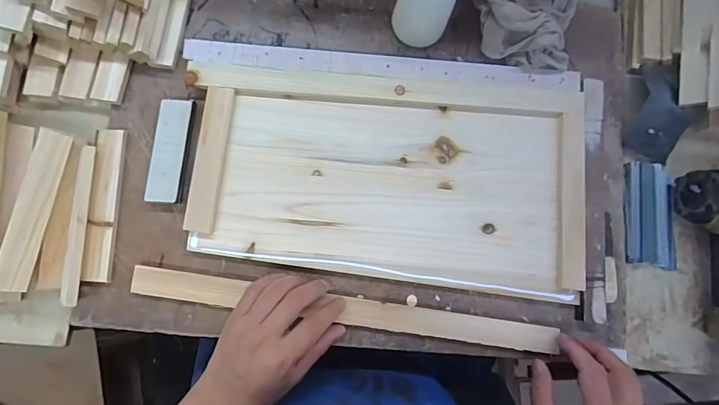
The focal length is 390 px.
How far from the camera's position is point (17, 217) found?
0.36 metres

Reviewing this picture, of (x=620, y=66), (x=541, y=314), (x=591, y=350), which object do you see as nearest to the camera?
(x=591, y=350)

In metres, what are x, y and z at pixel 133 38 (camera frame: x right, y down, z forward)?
(-0.235, -0.171, 0.402)

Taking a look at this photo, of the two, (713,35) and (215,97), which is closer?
(215,97)

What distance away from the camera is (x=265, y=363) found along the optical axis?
0.34 metres

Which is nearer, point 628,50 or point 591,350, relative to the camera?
point 591,350

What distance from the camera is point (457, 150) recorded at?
0.44 metres

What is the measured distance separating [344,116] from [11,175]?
1.075ft

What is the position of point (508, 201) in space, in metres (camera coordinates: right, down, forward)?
(0.166, -0.001, 0.430)

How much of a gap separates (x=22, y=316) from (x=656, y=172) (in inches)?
28.72

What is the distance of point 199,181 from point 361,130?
179mm

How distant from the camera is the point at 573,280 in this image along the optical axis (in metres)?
0.43

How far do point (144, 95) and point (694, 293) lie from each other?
67.3 cm

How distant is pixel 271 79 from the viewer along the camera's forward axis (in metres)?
0.43

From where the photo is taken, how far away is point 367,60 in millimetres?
439

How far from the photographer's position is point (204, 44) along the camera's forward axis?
1.398 ft

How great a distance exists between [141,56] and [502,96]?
402mm

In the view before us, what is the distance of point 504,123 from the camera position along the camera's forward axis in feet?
1.48

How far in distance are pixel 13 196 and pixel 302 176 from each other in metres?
0.27

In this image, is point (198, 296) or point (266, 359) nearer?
point (266, 359)

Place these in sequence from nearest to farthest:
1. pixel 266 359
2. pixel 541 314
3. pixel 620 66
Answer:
1. pixel 266 359
2. pixel 541 314
3. pixel 620 66

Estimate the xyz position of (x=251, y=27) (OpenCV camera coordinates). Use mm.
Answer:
(-125, -203, 449)

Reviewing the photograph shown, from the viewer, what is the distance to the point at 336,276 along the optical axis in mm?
421
